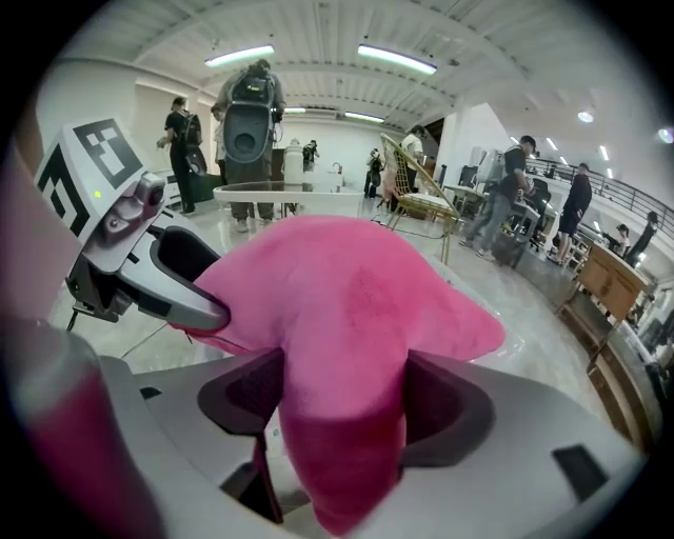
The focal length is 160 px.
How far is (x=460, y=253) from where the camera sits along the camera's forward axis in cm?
158.6

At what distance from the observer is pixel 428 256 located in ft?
1.77

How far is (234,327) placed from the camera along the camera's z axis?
0.12m

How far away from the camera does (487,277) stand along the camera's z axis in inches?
45.41

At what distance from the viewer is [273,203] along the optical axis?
1.308 feet

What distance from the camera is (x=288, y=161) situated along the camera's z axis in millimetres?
562

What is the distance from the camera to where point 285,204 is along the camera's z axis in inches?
15.68

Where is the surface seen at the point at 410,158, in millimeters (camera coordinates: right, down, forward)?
(230, -382, 449)

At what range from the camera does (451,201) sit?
275.3 cm

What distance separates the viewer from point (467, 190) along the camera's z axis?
194.4cm
